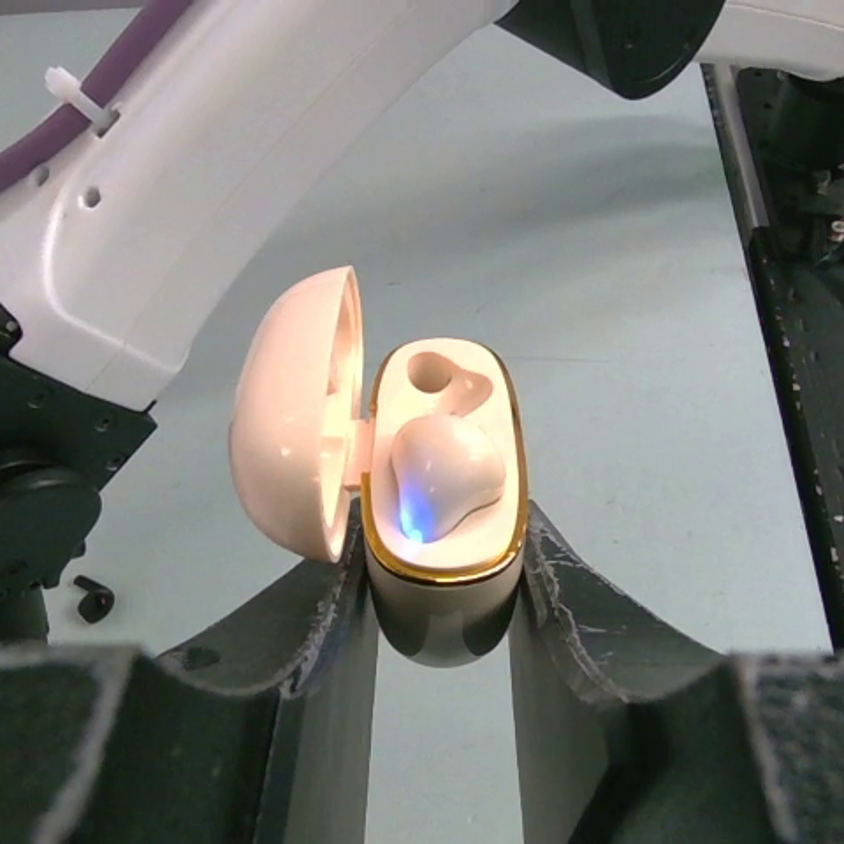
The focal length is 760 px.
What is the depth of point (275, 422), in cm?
9.2
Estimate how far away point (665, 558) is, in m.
0.390
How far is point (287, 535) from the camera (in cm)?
9.4
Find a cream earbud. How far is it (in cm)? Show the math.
Pixel: (445, 456)
Opposite edges: (441, 413), (456, 526)
Apparent span = sqrt((456 - 441)^2 + (526 - 413)^2) = 114 px
Actual span ≈ 1.5 cm
Depth = focal length * actual span / apparent span = 760 * 1.5 / 114 = 10.0 cm
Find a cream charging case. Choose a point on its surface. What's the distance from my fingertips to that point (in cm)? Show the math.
Where the fingertips would meet: at (450, 520), depth ≈ 14.9 cm
Cream charging case: at (312, 452), depth ≈ 9.1 cm
Forward = object depth - fingertip depth = 9.1 - 14.9 = -5.8 cm
Right of the fingertips ≈ -1.6 cm
Down from the fingertips ≈ -1.5 cm
Total distance = sqrt(forward^2 + right^2 + down^2) = sqrt((-5.8)^2 + (-1.6)^2 + (-1.5)^2) = 6.2 cm
